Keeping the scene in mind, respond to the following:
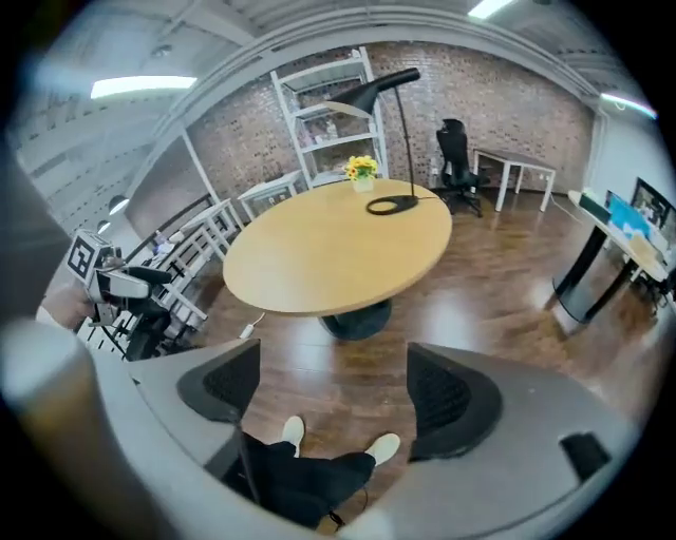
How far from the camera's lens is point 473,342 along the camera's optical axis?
2.698ft

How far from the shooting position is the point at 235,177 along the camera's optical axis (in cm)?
277.3

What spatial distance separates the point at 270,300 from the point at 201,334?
1.851 m

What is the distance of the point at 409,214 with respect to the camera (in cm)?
58.9

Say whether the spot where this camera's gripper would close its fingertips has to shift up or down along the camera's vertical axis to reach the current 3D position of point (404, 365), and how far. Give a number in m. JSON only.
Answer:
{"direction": "down", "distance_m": 0.572}

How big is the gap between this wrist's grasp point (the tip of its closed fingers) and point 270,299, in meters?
0.377

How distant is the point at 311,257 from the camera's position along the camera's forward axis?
20.82 inches

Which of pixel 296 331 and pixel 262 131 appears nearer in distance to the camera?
pixel 296 331

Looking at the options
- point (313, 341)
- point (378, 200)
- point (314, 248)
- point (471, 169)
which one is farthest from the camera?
point (471, 169)

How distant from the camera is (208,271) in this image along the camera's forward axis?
2462mm

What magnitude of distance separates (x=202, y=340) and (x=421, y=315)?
87.09 inches

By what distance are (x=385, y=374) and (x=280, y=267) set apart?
2.959 ft

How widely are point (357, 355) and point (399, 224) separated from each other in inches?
35.05

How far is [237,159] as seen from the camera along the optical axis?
250.8cm

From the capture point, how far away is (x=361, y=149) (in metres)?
2.227

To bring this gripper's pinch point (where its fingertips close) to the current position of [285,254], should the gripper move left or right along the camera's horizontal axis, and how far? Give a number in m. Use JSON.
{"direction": "left", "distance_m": 0.185}

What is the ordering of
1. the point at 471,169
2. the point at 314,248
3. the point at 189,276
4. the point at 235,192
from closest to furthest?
1. the point at 314,248
2. the point at 471,169
3. the point at 189,276
4. the point at 235,192

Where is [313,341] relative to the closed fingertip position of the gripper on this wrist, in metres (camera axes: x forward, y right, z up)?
(1.049, -0.176, -0.515)

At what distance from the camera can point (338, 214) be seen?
72.2cm

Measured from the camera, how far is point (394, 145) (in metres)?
2.098

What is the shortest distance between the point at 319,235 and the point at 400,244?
31.0 centimetres

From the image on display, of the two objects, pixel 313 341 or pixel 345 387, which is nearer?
pixel 345 387

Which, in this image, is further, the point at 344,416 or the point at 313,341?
the point at 313,341

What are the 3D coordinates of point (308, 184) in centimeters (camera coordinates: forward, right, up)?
(205.2, -38.9, 116.3)

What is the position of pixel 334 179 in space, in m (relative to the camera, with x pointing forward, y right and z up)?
(1.991, -0.036, 1.185)

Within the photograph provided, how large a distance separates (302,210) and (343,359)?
0.996 metres

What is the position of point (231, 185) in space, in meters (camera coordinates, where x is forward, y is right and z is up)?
(2.898, -2.300, 1.810)
